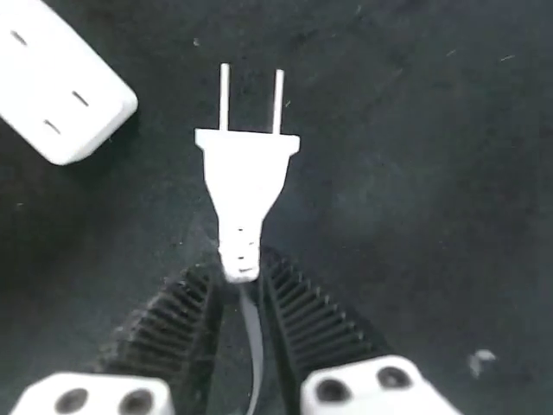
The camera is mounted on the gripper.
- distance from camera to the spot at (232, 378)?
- Roughly 0.164 m.
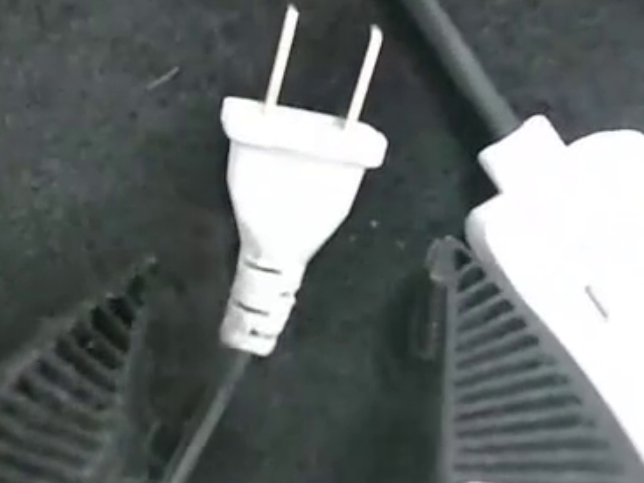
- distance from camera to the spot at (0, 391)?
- Roughly 0.092 m.
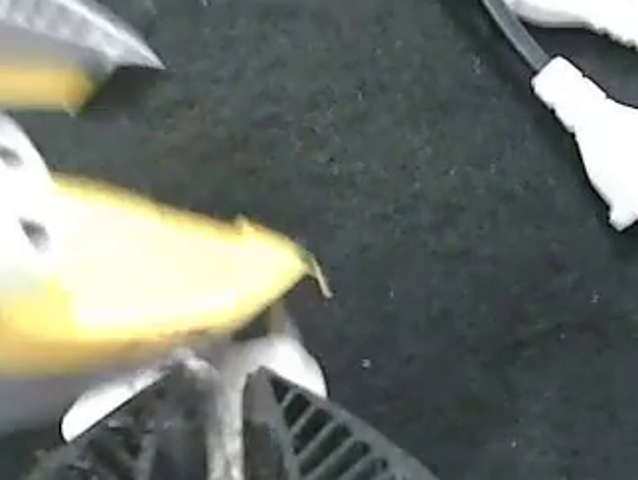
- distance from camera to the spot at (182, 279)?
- Roughly 0.120 m.
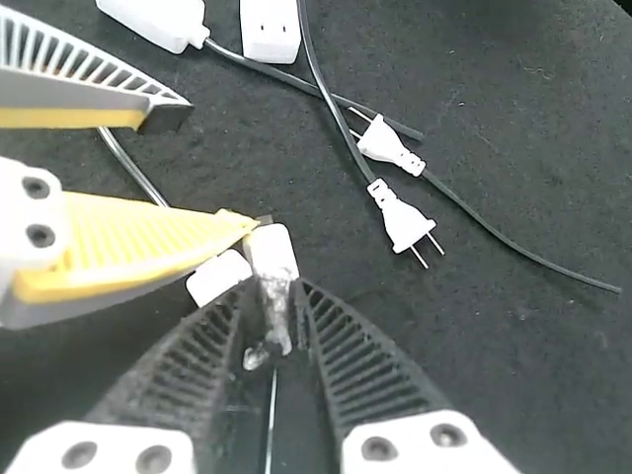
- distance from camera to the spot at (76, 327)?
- Roughly 0.195 m.
